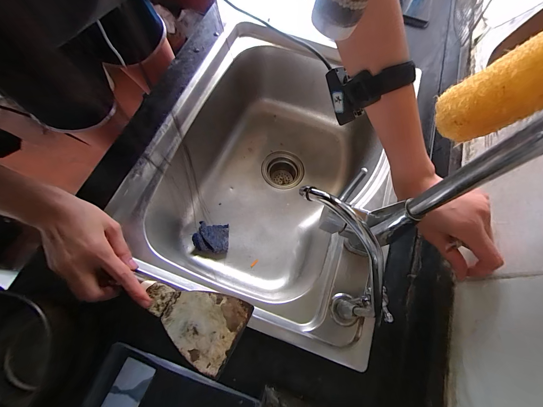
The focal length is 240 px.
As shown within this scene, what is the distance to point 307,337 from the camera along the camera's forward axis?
33.1 cm

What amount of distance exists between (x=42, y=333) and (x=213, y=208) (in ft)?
1.117

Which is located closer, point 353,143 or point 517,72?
point 517,72

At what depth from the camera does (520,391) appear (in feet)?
0.667

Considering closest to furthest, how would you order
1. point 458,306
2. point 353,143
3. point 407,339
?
point 458,306, point 407,339, point 353,143

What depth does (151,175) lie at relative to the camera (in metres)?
0.403

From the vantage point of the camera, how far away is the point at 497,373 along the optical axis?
0.225 m

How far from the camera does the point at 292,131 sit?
66.4cm

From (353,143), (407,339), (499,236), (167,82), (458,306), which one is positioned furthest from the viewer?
(353,143)

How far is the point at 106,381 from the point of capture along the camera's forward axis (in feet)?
0.926

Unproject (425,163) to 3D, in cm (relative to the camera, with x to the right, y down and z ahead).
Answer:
(18.4, -4.8, 28.6)

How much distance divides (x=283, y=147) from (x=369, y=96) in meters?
0.386

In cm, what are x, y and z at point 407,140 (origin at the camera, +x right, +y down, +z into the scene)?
(15.7, -7.2, 27.6)

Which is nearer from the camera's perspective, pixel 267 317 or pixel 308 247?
pixel 267 317

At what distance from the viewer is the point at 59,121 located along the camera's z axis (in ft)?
1.559

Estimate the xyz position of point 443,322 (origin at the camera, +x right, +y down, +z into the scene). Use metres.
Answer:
(0.214, 0.148, 0.298)

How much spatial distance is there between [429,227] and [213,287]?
0.299 m

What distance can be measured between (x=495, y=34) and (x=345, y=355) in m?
0.564

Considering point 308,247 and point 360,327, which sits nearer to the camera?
point 360,327

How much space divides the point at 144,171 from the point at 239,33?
0.375 m

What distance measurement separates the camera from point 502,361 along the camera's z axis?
0.224 metres

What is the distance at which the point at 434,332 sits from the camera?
298 millimetres

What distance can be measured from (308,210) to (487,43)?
436mm
